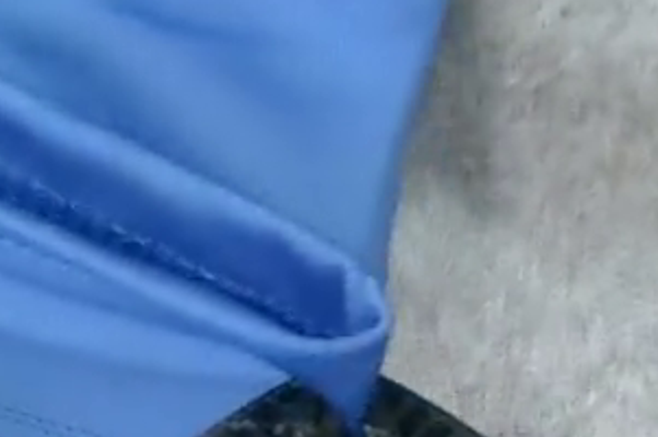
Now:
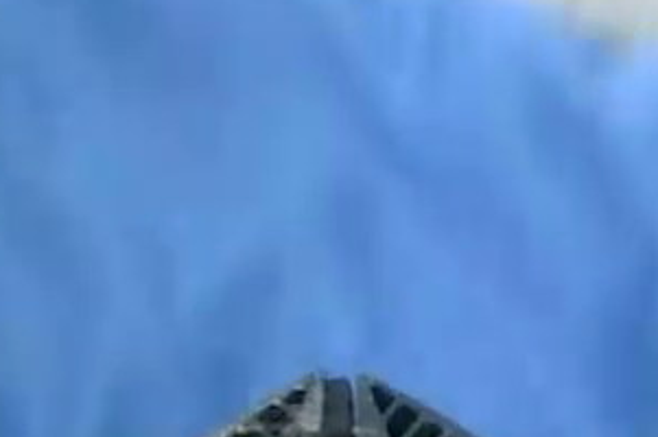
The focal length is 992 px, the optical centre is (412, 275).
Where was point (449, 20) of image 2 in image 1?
out of view
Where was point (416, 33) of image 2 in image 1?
out of view
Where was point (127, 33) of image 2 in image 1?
out of view
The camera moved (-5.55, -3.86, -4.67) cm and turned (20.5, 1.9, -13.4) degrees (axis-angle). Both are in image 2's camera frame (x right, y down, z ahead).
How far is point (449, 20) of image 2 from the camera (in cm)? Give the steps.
Same point in image 1: out of view, so can't triangulate
Depth by eye ≈ 23.1 cm
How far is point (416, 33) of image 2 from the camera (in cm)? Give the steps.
Same point in image 1: out of view, so can't triangulate
Depth by eye ≈ 23.1 cm
